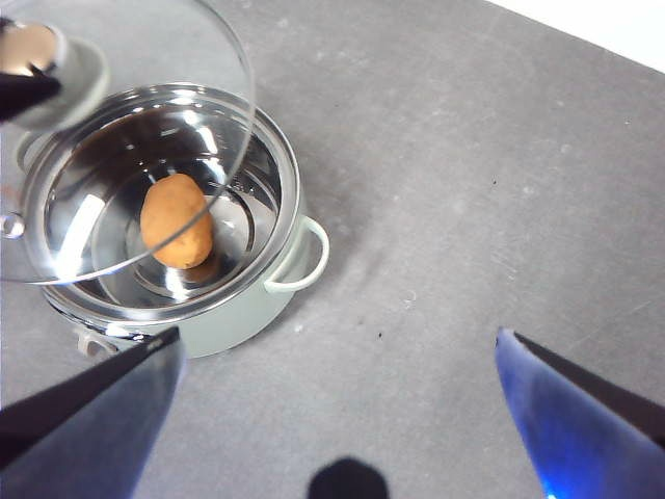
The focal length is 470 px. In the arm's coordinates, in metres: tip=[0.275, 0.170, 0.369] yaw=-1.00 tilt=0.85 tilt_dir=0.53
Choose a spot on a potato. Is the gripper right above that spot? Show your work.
Potato: at (177, 220)
Where the gripper would land: (315, 446)
Offset right in the picture: about -0.132 m
Offset up in the picture: about 0.175 m
Picture right, in the arm's axes = (cos(yaw), sin(yaw)) = (cos(-1.00), sin(-1.00)) = (0.540, -0.841)
Picture up, in the arm's axes = (-sin(yaw), cos(yaw)) = (0.841, 0.540)
Move = offset right * picture right + offset up * picture up = -0.132 * (0.540, -0.841) + 0.175 * (0.841, 0.540) = (0.076, 0.206) m
New position = tip + move = (0.275, 0.170) + (0.076, 0.206) = (0.351, 0.376) m
Length of the move = sqrt(0.076^2 + 0.206^2) = 0.220 m
Lined up (within 0.02 m)? 0.220 >= 0.02, so no
